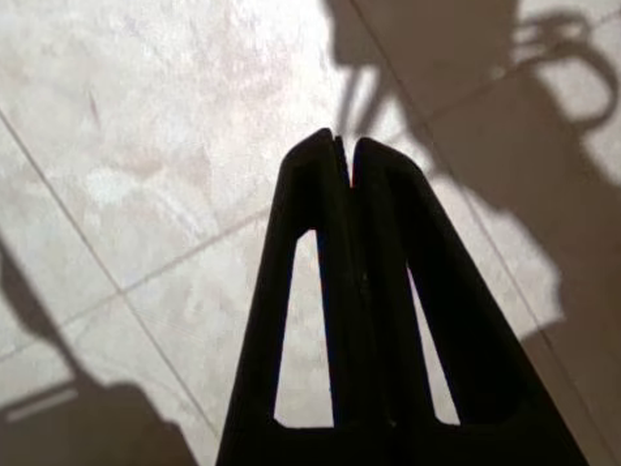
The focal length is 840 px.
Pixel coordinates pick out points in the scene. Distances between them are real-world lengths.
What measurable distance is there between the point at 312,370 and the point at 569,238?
0.249 metres

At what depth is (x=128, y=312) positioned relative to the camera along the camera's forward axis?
747 millimetres

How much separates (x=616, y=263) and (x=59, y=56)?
49.6 cm

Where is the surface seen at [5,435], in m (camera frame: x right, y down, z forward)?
(-0.290, 0.191, 0.789)

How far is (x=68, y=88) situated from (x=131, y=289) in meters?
0.183

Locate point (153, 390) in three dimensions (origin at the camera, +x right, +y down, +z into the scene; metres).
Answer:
(-0.146, 0.144, 0.768)

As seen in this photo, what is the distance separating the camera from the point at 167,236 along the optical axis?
0.724m

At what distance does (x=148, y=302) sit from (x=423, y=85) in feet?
0.998

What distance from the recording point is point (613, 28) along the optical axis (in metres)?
0.656

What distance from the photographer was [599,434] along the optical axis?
2.489 feet

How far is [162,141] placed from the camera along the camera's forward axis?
69.8 cm

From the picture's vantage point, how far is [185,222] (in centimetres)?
71.9

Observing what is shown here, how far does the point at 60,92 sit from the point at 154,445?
336mm

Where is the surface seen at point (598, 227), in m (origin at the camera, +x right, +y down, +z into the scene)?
(0.238, -0.005, 0.704)

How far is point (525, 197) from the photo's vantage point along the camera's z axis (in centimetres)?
70.0

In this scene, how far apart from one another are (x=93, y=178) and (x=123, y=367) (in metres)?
0.178

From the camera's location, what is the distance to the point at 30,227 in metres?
0.726

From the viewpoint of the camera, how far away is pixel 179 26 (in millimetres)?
668
